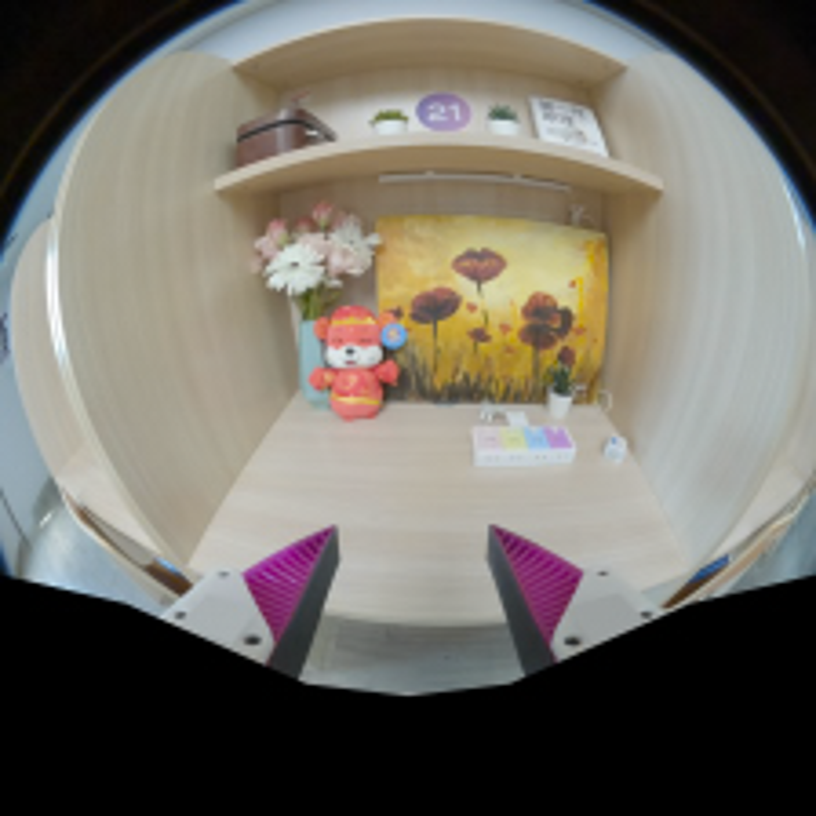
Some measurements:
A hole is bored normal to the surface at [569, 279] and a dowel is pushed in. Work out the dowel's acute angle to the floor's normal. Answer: 79°.
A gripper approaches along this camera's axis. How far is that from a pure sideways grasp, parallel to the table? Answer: 32°.
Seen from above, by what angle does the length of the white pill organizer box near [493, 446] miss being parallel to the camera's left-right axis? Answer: 4°.
